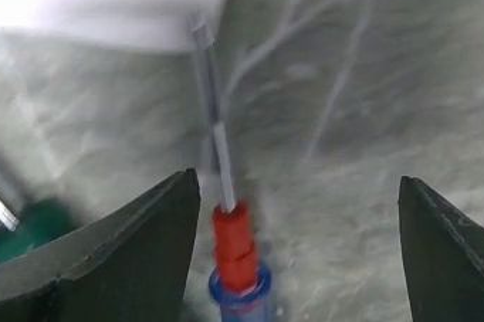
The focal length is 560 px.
Which edge of the green handle @ <36, 224>, left or right as the camera sees it, should a person grab to hold it at the end nearest the gripper? Answer: right
If a curtain were drawn across the photo starting from the left edge, would the green handle @ <36, 224> be hidden before the centre is? Answer: yes
